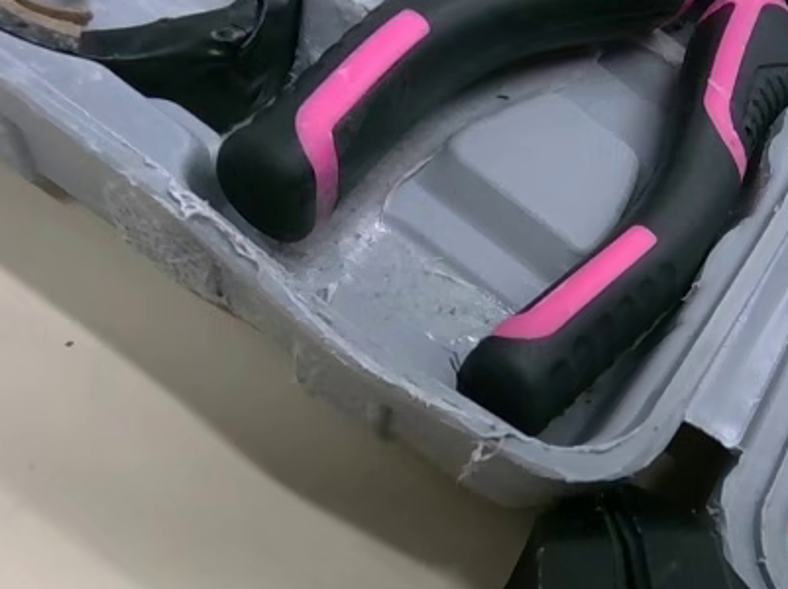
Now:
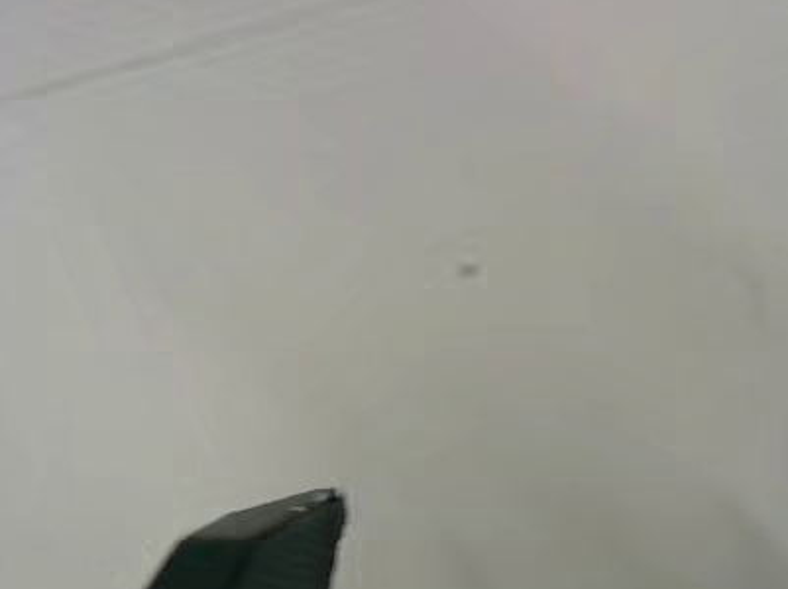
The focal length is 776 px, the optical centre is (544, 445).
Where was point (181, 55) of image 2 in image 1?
out of view
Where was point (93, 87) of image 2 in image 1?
out of view
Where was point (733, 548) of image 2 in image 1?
out of view
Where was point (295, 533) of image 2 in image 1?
on the gripper
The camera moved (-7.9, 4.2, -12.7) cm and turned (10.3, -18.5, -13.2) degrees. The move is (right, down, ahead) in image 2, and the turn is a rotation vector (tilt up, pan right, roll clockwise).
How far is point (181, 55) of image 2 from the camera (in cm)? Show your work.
Same point in image 1: out of view, so can't triangulate
Depth by eye ~ 23.0 cm
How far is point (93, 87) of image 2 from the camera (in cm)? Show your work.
Same point in image 1: out of view, so can't triangulate
Depth by eye ~ 21.8 cm
